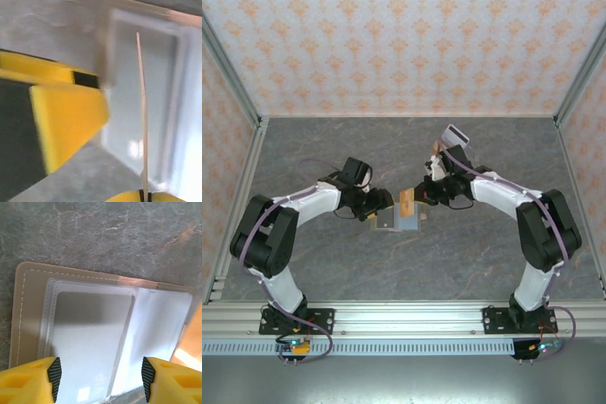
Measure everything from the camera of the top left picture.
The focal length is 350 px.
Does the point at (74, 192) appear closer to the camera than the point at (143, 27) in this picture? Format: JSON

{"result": false}

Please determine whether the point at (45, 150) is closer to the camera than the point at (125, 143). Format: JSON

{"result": true}

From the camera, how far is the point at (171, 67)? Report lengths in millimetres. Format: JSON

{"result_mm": 176}

